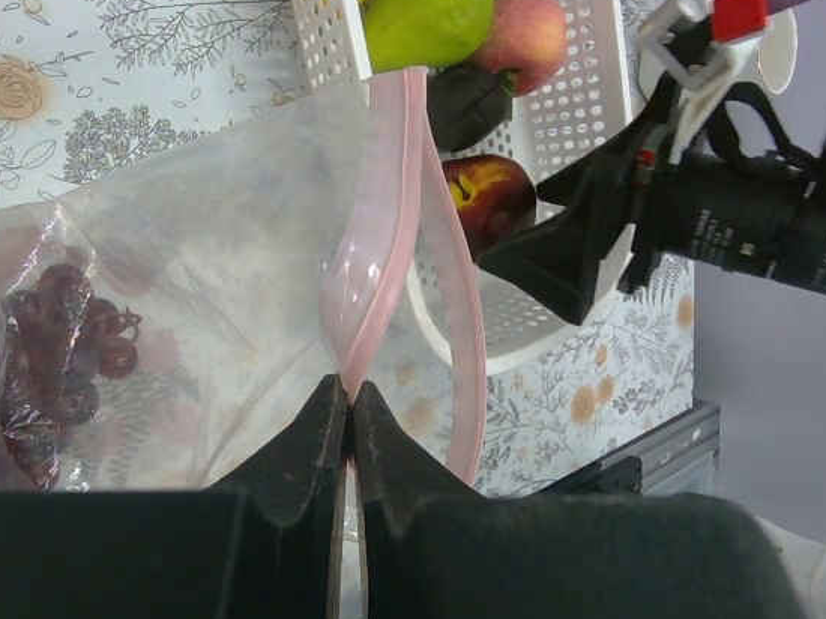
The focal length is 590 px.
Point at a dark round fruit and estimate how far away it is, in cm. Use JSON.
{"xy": [117, 355], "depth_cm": 31.5}
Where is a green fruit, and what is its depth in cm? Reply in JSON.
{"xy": [428, 17], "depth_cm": 34.9}
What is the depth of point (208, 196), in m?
0.336
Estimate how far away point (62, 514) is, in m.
0.033
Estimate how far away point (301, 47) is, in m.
0.366
